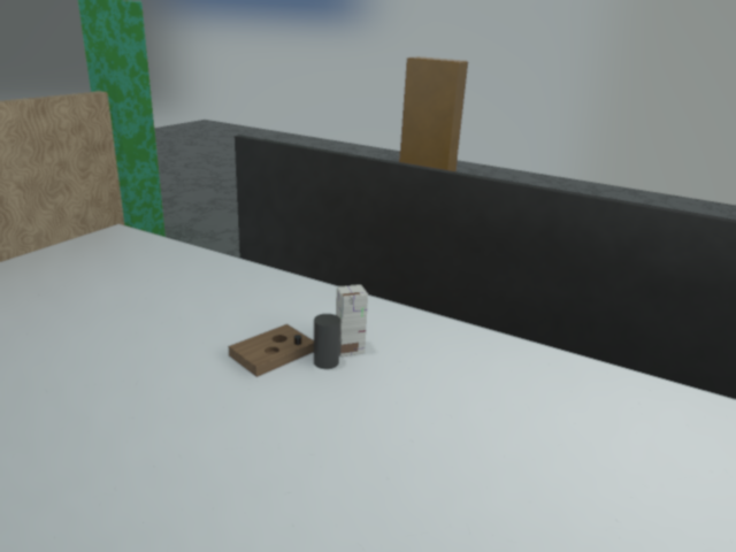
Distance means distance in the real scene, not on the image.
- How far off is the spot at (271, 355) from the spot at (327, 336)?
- 71 millimetres
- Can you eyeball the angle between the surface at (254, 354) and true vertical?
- 90 degrees
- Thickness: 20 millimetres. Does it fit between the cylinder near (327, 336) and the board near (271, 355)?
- no
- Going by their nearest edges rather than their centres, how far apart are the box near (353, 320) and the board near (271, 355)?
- 25 millimetres
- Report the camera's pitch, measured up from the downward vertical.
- 66 degrees
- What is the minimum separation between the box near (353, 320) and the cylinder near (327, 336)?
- 5 millimetres
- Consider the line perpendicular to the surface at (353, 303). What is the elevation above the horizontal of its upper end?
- 0 degrees
